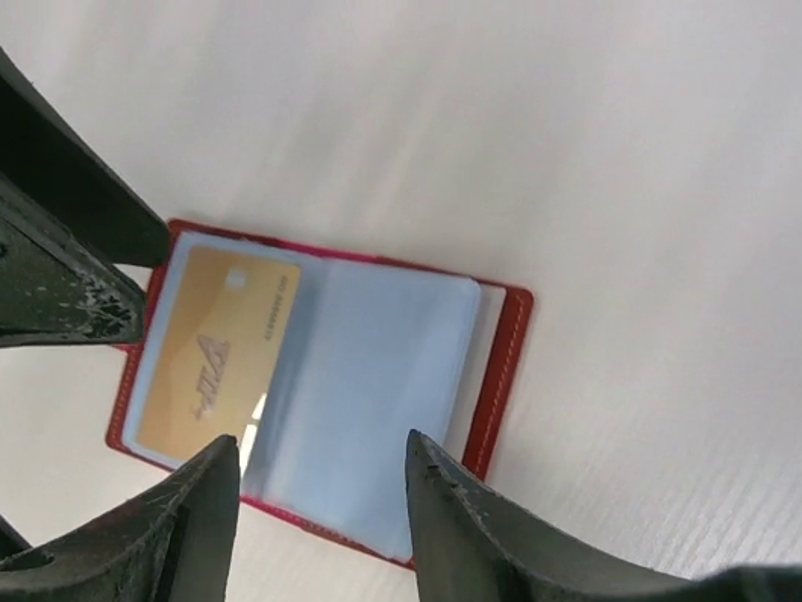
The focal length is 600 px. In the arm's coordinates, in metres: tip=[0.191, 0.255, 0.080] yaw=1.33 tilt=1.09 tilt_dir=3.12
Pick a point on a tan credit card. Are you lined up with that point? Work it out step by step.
Tan credit card: pixel (235, 297)
Spot straight below the gripper: (392, 454)
Offset right in the picture ≈ -0.064 m
Offset up in the picture ≈ 0.062 m
Picture right, in the arm's axes = (cos(yaw), sin(yaw)) = (cos(1.33), sin(1.33)) = (0.238, 0.971)
Picture up, in the arm's axes = (-sin(yaw), cos(yaw)) = (-0.971, 0.238)
Move = offset right × picture right + offset up × picture up = -0.064 × (0.238, 0.971) + 0.062 × (-0.971, 0.238) = (-0.075, -0.047) m
Target = tip + move = (0.191, 0.255) + (-0.075, -0.047) = (0.116, 0.208) m
Distance to move = √((-0.075)² + (-0.047)²) = 0.089 m
Lined up (within 0.02 m)? 0.089 ≥ 0.02, so no
